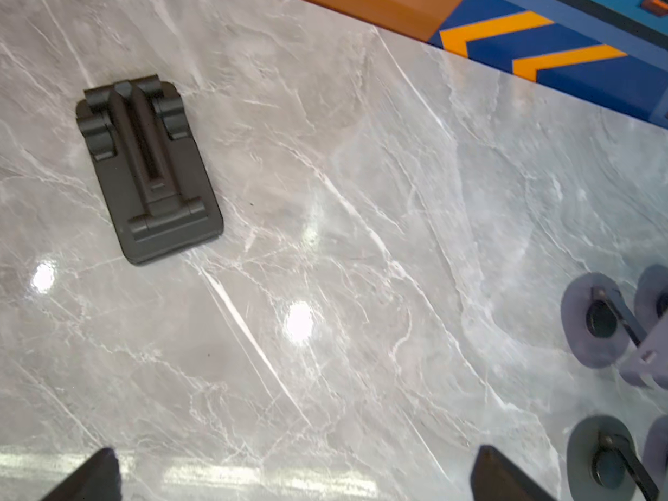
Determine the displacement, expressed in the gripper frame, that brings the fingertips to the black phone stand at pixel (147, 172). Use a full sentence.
The hand-frame displacement from the fingertips to the black phone stand at pixel (147, 172) is 9.7 centimeters left, 3.0 centimeters up and 17.0 centimeters forward.
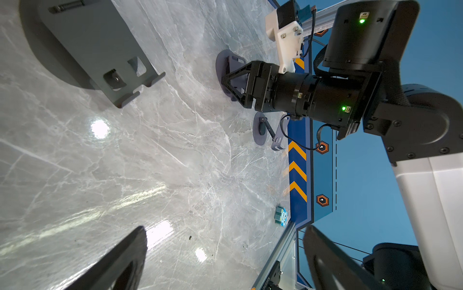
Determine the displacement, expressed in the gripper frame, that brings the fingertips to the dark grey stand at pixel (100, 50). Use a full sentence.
The hand-frame displacement from the fingertips to the dark grey stand at pixel (100, 50) is 11.0 centimeters left, 9.1 centimeters up and 9.8 centimeters forward.
